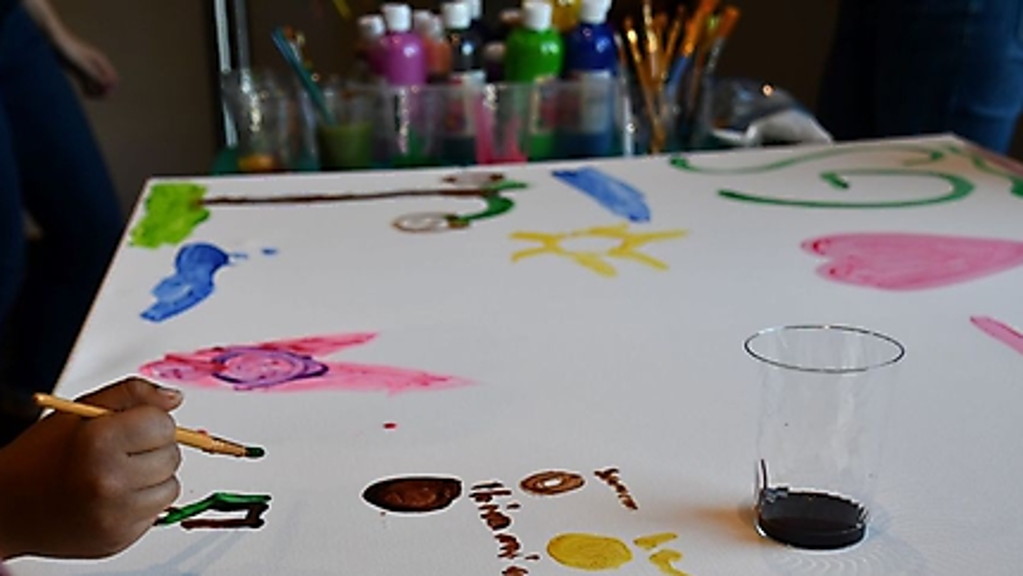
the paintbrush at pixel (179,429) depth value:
1154 mm
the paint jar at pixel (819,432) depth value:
1195 mm
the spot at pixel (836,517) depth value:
1165 mm
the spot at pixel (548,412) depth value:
1313 mm
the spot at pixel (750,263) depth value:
1585 mm
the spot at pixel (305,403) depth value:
1346 mm
